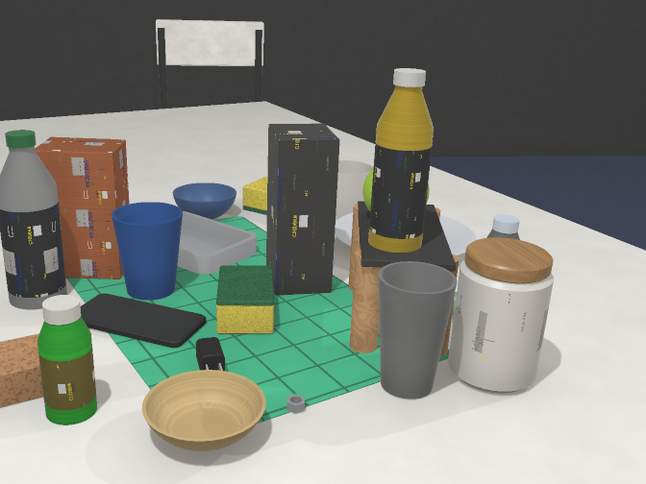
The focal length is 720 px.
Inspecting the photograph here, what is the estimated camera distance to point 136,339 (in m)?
0.754

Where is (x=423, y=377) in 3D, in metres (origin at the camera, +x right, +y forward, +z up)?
(0.093, 0.669, -0.125)

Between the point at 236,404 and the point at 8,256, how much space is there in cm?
33.6

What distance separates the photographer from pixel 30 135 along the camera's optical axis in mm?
758

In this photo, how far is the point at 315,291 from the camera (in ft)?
2.874

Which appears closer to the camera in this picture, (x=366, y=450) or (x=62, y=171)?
(x=366, y=450)

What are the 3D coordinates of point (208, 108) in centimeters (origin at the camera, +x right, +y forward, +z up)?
(-30.1, 188.3, 35.1)

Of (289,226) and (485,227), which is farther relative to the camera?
(485,227)

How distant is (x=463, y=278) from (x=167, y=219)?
0.373 metres

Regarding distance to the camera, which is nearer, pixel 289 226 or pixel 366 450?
pixel 366 450

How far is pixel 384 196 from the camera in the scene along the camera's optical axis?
713mm

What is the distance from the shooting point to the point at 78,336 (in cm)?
59.6

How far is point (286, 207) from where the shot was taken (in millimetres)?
828

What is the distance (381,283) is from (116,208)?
1.171 ft

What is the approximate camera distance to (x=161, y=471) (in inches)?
22.36

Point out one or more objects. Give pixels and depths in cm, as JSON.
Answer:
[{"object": "bottle", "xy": [66, 362], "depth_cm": 59.4}, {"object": "bowl", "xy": [205, 195], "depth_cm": 114.7}, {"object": "cup", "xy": [148, 247], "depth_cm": 80.6}, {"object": "box", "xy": [88, 201], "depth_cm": 84.9}]

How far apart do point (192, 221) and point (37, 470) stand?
52.9cm

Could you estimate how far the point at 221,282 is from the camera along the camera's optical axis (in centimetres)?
79.8
